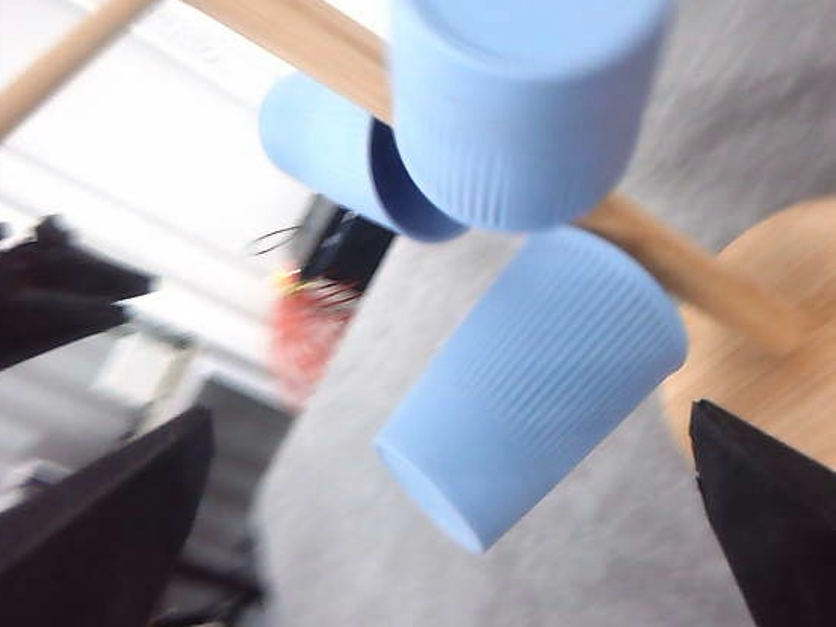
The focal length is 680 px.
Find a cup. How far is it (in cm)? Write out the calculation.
Position in the image: (576, 333)
Endpoints: (406, 491), (640, 267)
Span in the image = sqrt((640 - 406)^2 + (491 - 267)^2) = 324 px
Physical span ≈ 12.0 cm
Depth = focal length * physical span / span in the image = 680 * 12.0 / 324 = 25.2 cm
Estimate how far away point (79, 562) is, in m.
0.075
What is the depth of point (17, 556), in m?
0.067
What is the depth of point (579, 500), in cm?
39.8
